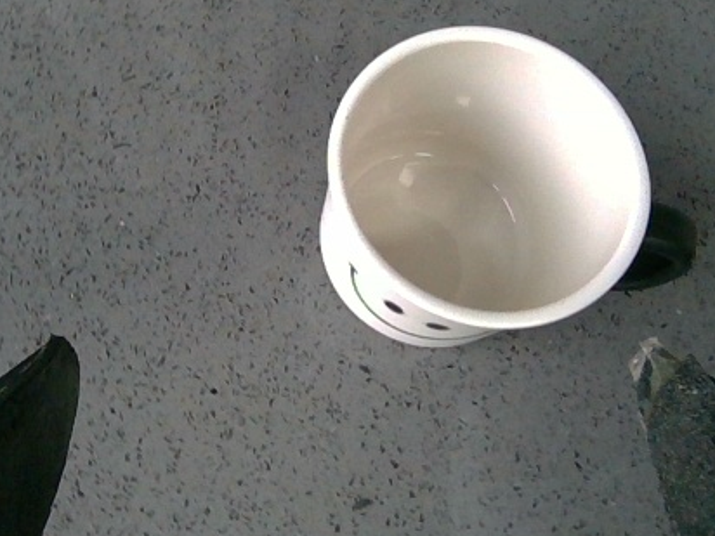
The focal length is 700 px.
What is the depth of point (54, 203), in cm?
27.4
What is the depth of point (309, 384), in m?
0.259
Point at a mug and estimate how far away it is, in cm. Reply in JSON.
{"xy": [486, 209], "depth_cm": 27.9}
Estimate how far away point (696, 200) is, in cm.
28.6
